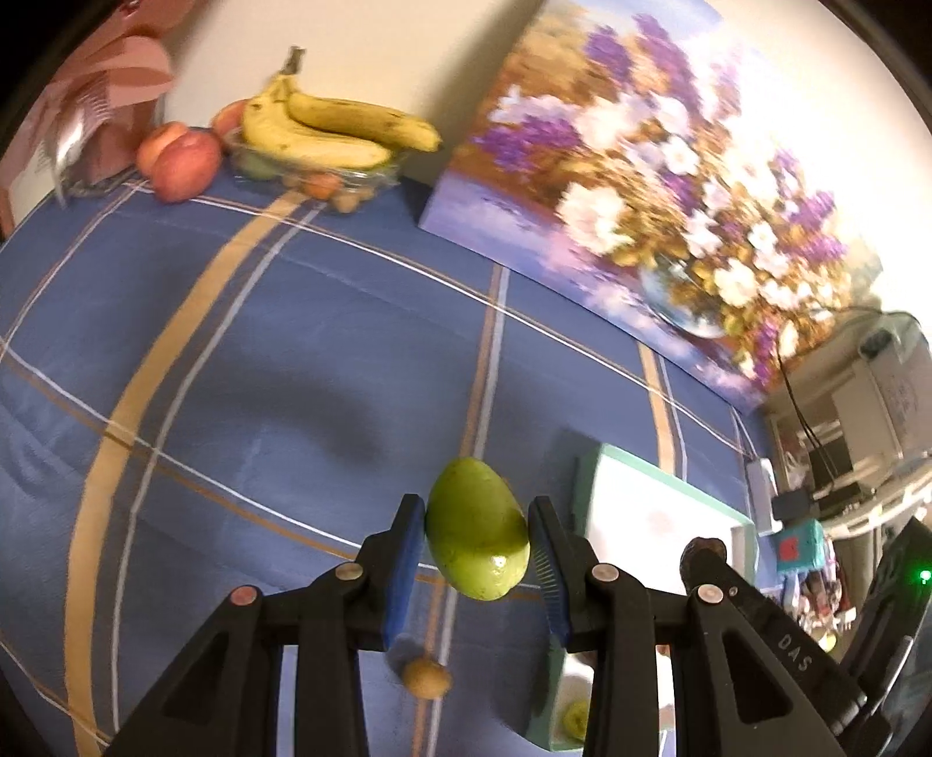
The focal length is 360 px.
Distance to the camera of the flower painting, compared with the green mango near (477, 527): farther.
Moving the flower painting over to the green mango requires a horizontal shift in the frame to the left.
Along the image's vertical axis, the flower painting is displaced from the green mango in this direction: up.
